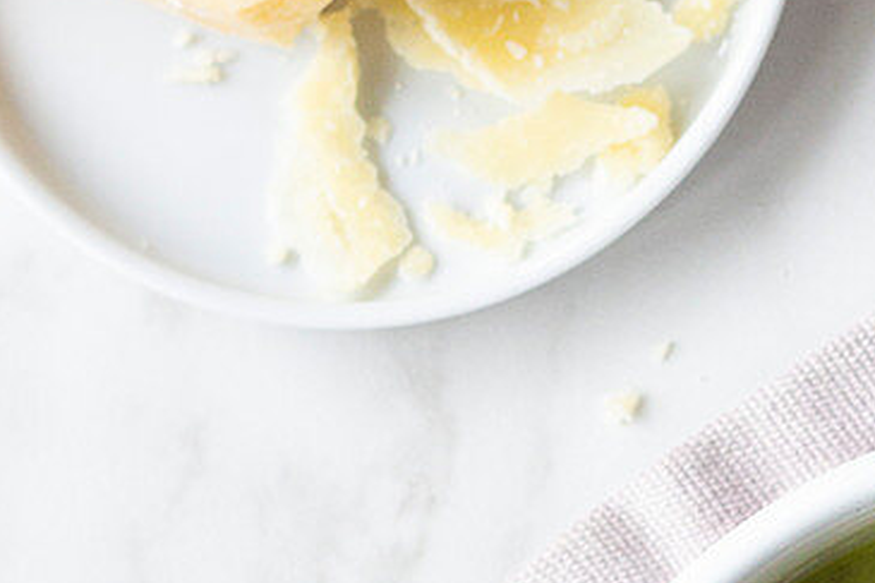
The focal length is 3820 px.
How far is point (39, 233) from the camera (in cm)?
66.3
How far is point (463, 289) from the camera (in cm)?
64.0
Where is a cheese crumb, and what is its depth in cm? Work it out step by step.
Location: (334, 176)
Opposite edges: (320, 25), (348, 296)
Apparent size = √((348 - 320)² + (296 - 25)²) = 272 px
True size ≈ 4.6 cm
Distance = focal length × true size / apparent size = 3820 × 4.6 / 272 = 64.6 cm
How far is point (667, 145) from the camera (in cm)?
64.2
